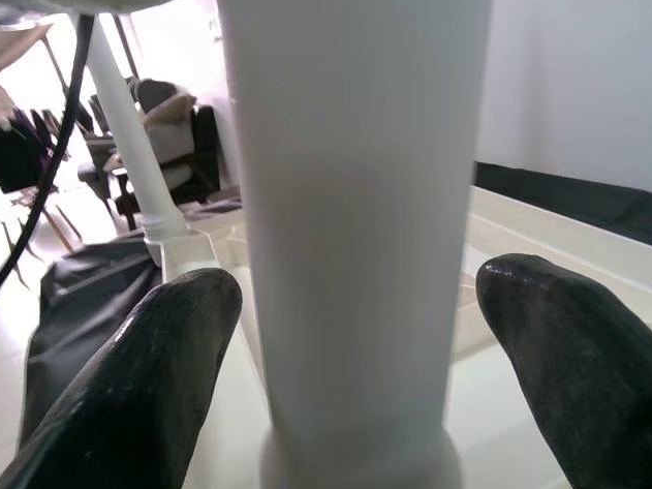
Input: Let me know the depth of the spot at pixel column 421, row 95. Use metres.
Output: 0.062 m from the camera.
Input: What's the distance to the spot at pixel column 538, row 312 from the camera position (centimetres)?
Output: Roughly 7.8 cm from the viewpoint.
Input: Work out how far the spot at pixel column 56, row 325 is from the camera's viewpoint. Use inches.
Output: Close to 16.2 in.
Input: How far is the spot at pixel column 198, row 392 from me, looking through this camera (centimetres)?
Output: The camera is 7.6 cm from the spot at pixel column 198, row 392.
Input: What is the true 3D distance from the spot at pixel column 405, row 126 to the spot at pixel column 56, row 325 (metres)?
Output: 0.456 m or so.
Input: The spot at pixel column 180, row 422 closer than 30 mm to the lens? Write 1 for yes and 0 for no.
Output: 0
